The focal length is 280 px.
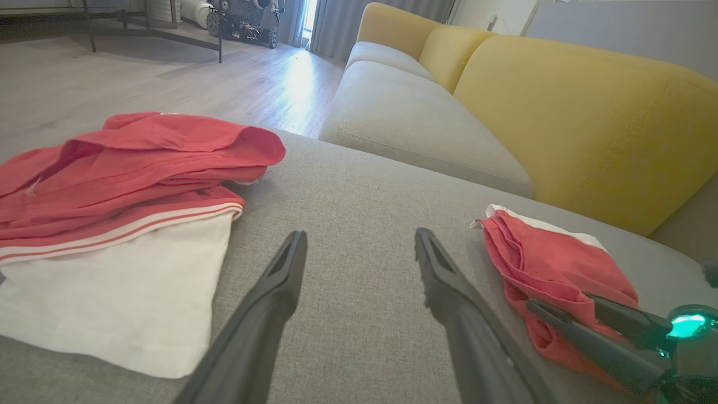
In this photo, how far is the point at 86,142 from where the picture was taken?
19.9 cm

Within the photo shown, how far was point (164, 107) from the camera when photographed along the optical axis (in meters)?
1.175

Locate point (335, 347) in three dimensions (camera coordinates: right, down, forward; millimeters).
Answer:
(-16, 91, 186)

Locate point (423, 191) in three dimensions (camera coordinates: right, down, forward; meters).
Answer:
(0.091, -0.032, 0.386)

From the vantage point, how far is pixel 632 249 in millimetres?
431

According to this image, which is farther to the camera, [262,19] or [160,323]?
[262,19]

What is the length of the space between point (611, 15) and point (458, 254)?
1.389m

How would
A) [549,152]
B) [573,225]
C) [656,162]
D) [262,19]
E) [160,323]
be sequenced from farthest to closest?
1. [262,19]
2. [549,152]
3. [656,162]
4. [573,225]
5. [160,323]

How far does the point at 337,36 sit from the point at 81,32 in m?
2.395

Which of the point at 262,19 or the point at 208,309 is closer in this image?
the point at 208,309

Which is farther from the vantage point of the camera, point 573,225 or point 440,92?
point 440,92

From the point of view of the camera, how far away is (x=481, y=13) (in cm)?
217.2

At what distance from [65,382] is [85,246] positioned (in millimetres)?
93

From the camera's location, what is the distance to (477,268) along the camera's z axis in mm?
276

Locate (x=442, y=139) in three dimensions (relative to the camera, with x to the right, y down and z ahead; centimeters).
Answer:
(20.9, -18.5, 68.3)

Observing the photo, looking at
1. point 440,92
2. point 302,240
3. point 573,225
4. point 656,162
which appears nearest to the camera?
point 302,240

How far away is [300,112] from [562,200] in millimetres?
1375

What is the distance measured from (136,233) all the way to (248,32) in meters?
3.256

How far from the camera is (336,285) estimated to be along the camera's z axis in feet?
0.725

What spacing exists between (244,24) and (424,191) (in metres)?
3.186

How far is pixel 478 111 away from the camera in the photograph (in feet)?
3.907

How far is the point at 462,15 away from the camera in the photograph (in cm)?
259.0

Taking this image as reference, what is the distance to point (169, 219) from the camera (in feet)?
0.688
